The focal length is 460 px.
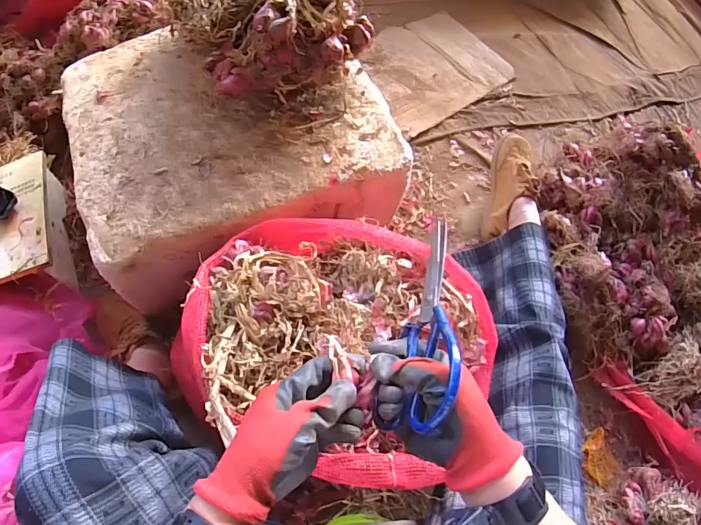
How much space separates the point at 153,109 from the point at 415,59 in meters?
0.732

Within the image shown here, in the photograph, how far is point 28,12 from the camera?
3.034 feet

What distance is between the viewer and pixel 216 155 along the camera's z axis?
0.560 meters

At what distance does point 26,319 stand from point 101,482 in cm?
45.5

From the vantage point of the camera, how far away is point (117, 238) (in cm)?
51.1

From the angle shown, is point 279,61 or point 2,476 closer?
point 2,476

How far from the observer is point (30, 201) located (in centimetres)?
63.0

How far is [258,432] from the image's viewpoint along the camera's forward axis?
0.304 metres

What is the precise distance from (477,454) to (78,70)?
74.9 centimetres

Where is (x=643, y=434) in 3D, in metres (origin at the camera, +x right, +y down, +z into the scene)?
(0.674, 0.349, 0.819)

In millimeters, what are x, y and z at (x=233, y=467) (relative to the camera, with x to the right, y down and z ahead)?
(-80, 144, 291)

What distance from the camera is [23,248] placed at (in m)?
0.601

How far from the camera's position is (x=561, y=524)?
29.3 cm

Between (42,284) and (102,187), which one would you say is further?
(42,284)

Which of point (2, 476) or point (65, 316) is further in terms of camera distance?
point (65, 316)

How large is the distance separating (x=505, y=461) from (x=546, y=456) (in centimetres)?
19.6

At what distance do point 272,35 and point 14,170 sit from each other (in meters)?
0.527

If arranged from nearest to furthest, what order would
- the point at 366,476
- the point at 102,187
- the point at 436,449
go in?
the point at 436,449, the point at 366,476, the point at 102,187

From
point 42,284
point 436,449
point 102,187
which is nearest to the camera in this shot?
point 436,449

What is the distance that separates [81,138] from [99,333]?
0.346m

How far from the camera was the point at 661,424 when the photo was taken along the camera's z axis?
29.08 inches

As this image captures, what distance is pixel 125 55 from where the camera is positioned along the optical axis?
610 mm

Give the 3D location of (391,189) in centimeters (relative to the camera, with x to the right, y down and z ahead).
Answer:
(5.9, -10.3, 63.8)
